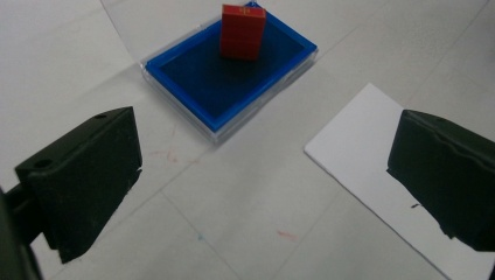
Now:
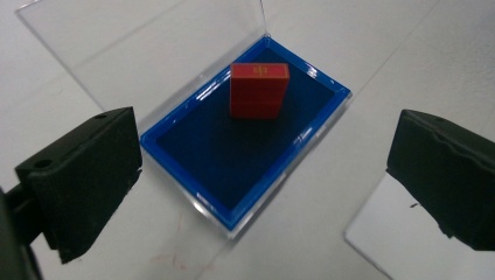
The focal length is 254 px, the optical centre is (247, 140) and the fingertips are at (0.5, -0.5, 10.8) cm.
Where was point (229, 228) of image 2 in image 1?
[213, 130]
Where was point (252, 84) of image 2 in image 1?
[238, 21]
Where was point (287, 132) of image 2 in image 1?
[264, 70]
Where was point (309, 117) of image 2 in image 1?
[283, 62]
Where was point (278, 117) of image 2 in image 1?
[258, 59]
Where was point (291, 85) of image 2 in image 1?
[269, 36]
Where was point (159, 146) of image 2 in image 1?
[161, 71]
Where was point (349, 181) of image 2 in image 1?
[311, 113]
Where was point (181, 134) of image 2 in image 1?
[180, 65]
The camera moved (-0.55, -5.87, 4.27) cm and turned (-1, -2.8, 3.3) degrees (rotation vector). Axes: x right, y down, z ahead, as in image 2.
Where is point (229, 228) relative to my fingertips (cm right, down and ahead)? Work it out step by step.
Match in image 1: (213, 130)
Lens distortion: small
Without the rotation = (213, 130) rotated by (1, 2.8, -3.3) degrees = (225, 127)
Shift in y = 127 - 228 = -101 px
Pixels from centre = 127 - 140 = -13 px
Depth = (focal length * move down - pixels from centre * move ahead) / shift = (254 * (-5.87) - (-13) * 4.27) / (-101) = (-1490.98 - (-55.51)) / (-101) = -1435.47 / (-101) = 14.2 cm
Right of the camera = (x - centre x) * depth / focal length = (229 - 247) * 14.2 / 254 = -1.0 cm
Down from the camera = (y - centre y) * depth / focal length = (228 - 140) * 14.2 / 254 = 4.9 cm
From the fingertips = (right, down, depth) - fingertips = (-1.0, 4.9, 14.2) - (0.5, -0.5, 10.8) = (-1.5, 5.4, 3.4) cm
Between the fingers? no
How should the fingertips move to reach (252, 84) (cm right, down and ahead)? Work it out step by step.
Match in image 1: (238, 21)
Lens distortion: small
Without the rotation = (238, 21) rotated by (1, 2.8, -3.3) degrees = (243, 16)
Shift in y = 16 - 84 = -68 px
Pixels from centre = 16 - 140 = -124 px
Depth = (focal length * move down - pixels from centre * move ahead) / shift = (254 * (-5.87) - (-124) * 4.27) / (-68) = (-1490.98 - (-529.48)) / (-68) = -961.5 / (-68) = 14.1 cm
Right of the camera = (x - centre x) * depth / focal length = (252 - 247) * 14.1 / 254 = 0.3 cm
Down from the camera = (y - centre y) * depth / focal length = (84 - 140) * 14.1 / 254 = -3.1 cm
From the fingertips = (right, down, depth) - fingertips = (0.3, -3.1, 14.1) - (0.5, -0.5, 10.8) = (-0.2, -2.6, 3.3) cm
Between the fingers? no
